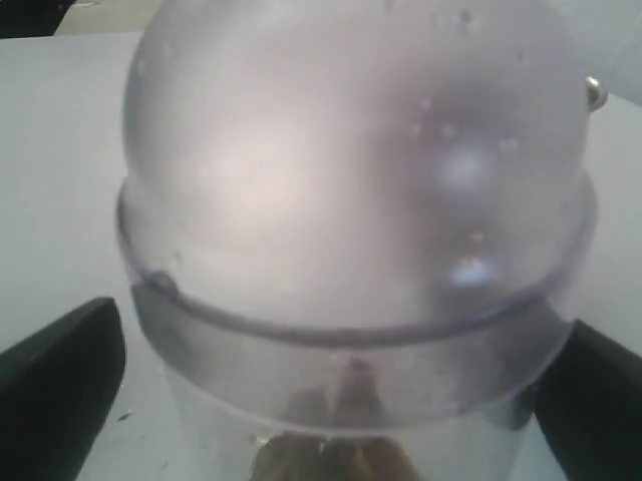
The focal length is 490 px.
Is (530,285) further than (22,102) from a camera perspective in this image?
No

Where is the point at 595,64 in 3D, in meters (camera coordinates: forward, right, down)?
(0.655, 0.361, -0.203)

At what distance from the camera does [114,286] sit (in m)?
0.300

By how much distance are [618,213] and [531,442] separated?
22.8cm

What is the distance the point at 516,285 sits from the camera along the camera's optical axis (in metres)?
0.308

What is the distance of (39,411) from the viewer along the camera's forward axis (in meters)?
0.088

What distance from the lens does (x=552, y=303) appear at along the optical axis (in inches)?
11.49

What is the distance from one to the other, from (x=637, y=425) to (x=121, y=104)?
57.7cm

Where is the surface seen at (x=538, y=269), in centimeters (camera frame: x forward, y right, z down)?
(32.1, 14.1, 3.2)

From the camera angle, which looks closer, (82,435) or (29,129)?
(82,435)

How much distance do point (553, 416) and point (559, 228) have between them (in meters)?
0.279

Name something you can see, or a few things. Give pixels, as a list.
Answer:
- cup [351,200]

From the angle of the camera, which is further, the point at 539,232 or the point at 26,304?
the point at 539,232

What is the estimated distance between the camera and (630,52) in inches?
23.81

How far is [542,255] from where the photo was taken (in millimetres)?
333

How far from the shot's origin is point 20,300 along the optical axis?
0.289 m

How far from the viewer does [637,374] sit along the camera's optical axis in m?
0.086

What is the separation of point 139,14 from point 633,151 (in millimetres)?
964
